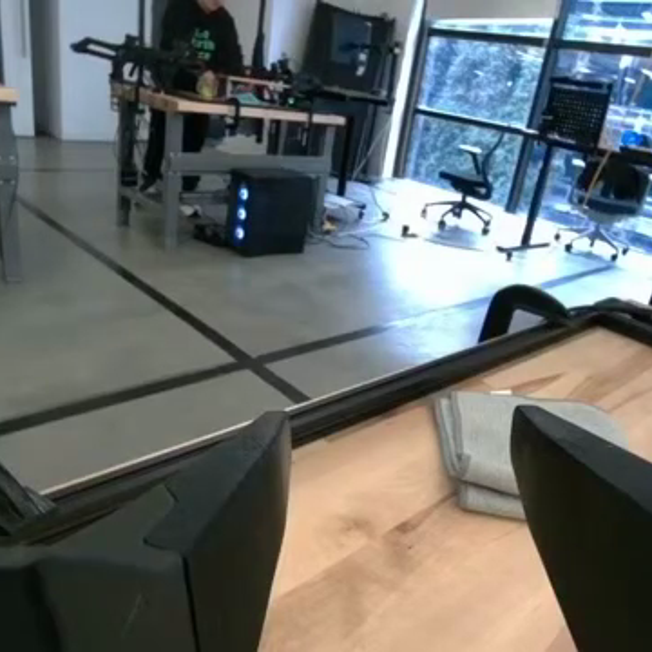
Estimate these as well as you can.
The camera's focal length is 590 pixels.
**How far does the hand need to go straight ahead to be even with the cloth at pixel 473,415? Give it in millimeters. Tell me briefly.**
About 324 mm.

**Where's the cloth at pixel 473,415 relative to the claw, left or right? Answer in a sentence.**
I'm going with right.

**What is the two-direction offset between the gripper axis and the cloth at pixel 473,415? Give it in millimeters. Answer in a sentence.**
Move 92 mm to the right and 169 mm down.

